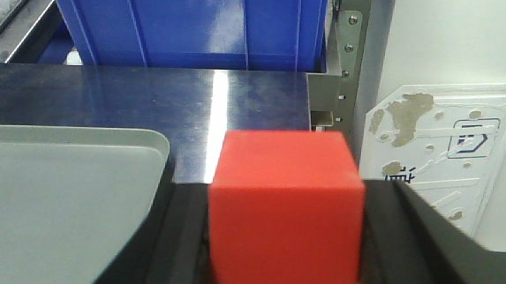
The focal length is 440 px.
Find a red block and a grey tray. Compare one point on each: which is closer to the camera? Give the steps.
Red block: at (287, 189), depth ≈ 8.5 cm
Grey tray: at (79, 186), depth ≈ 38.6 cm
Comparison: 8.5 < 38.6
Closer: red block
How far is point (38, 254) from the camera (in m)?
0.333
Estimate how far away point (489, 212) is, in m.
1.036
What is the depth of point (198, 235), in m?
0.084
